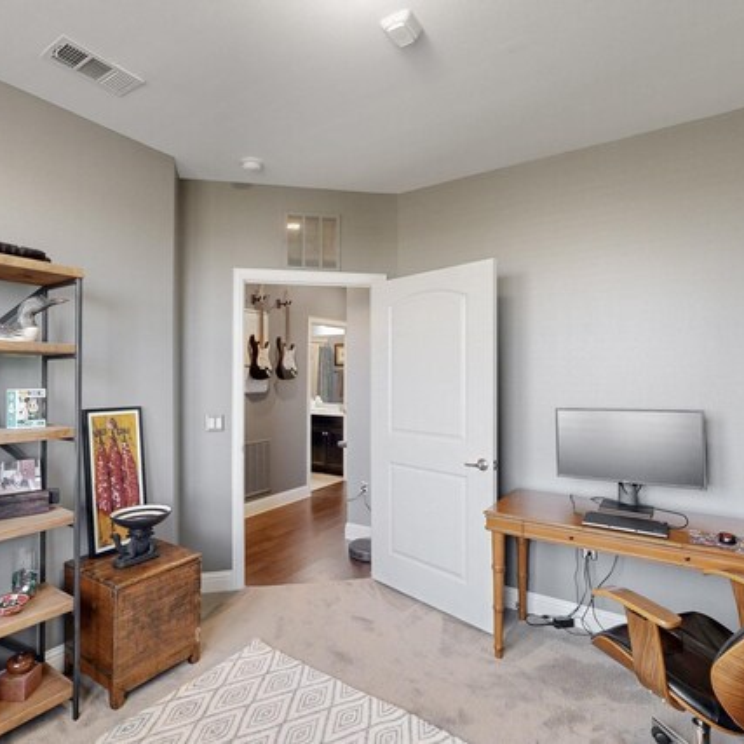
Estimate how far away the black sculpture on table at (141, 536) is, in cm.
223.8
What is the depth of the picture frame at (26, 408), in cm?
205.3
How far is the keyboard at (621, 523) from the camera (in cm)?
214.1
